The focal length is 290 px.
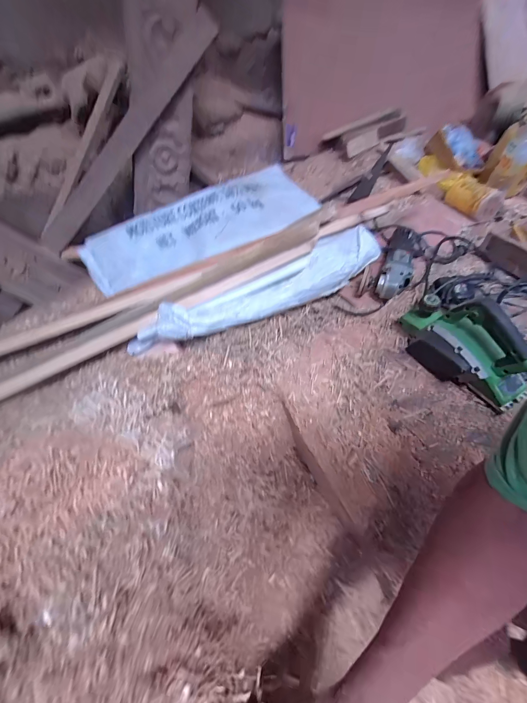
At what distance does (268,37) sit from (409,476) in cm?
119.4

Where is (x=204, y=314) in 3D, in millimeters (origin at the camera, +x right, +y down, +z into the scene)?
(-116, -73, 569)

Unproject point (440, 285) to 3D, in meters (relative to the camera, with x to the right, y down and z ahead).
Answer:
(0.472, -0.177, 0.778)

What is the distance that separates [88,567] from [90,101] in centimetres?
93.4

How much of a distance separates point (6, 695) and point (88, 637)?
0.07 metres

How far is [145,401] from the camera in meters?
0.47

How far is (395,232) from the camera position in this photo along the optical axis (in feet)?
2.70

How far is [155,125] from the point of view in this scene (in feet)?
2.25

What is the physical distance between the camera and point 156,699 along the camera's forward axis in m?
0.29

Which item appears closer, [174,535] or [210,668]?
[210,668]

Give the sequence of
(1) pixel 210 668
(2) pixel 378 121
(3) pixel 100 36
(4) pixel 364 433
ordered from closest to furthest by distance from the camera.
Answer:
(1) pixel 210 668, (4) pixel 364 433, (3) pixel 100 36, (2) pixel 378 121

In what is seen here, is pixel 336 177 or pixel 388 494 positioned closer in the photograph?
pixel 388 494

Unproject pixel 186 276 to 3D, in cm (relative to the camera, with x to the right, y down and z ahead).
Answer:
(-17.7, -17.2, 66.7)

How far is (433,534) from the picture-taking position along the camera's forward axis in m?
0.29

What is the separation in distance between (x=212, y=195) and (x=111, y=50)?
0.39 meters

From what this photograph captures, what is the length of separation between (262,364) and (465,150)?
3.759ft

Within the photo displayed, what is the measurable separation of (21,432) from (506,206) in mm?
1583

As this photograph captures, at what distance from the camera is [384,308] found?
0.72m

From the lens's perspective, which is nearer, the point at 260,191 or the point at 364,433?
the point at 364,433

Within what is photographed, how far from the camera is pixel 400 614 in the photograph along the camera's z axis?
0.904ft

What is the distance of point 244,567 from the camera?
18.86 inches

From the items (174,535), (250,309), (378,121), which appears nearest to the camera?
(174,535)

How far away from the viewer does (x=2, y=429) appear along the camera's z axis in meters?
0.56
